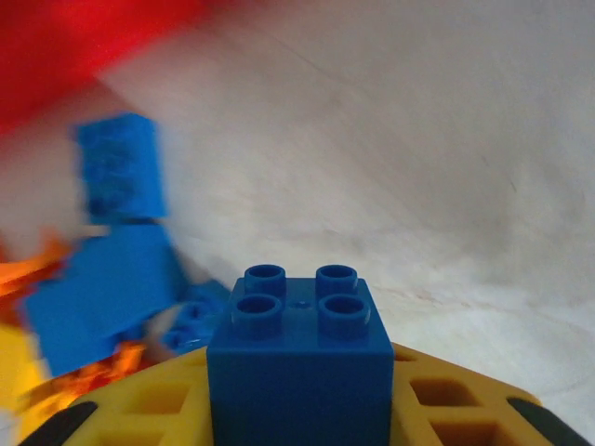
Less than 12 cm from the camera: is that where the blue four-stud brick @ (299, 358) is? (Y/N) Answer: Y
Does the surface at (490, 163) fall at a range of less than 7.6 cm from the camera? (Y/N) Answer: N
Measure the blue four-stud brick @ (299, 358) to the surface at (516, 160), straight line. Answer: roughly 13.4 cm
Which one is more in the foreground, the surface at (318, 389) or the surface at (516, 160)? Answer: the surface at (318, 389)
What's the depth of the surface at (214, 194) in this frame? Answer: roughly 17.4 cm
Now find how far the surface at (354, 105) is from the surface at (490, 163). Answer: roughly 6.1 cm
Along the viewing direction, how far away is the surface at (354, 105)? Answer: roughly 16.0 cm
